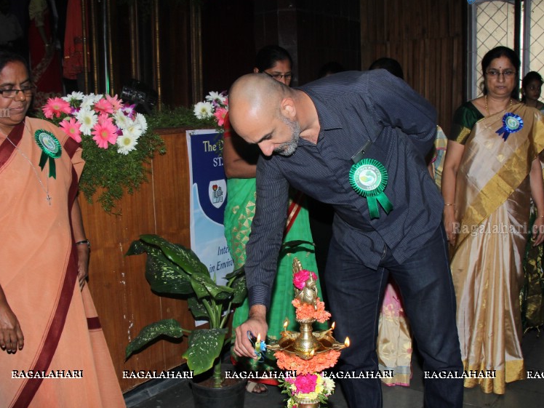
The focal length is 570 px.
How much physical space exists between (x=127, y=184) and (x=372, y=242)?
146 centimetres

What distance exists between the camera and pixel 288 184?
226cm

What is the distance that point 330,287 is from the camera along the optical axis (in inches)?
96.9

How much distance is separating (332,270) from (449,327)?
0.53 m

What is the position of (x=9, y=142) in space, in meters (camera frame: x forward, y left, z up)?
(2.21, 1.02, 0.24)

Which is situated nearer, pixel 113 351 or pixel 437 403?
pixel 437 403

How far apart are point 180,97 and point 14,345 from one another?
13.6 ft

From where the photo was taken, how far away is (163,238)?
3.18 metres

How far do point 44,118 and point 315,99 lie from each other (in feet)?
4.98

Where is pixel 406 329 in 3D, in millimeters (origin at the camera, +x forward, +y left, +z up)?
(3382, -796, -746)

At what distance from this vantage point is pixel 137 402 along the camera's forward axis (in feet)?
10.6

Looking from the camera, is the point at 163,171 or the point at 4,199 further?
the point at 163,171

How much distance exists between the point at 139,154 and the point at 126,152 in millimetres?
102

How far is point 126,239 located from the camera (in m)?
3.13

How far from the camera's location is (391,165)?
217 cm

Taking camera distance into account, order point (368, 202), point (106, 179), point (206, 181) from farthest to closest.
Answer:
point (206, 181) → point (106, 179) → point (368, 202)

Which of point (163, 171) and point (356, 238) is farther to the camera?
point (163, 171)

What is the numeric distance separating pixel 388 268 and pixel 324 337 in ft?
2.15

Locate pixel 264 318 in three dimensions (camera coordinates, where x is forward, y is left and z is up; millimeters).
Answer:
(1899, 26, -383)

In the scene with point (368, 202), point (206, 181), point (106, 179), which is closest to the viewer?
point (368, 202)

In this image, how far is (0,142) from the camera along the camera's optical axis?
2184mm

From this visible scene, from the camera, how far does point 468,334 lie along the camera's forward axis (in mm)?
3317

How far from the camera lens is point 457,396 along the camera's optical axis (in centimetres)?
239
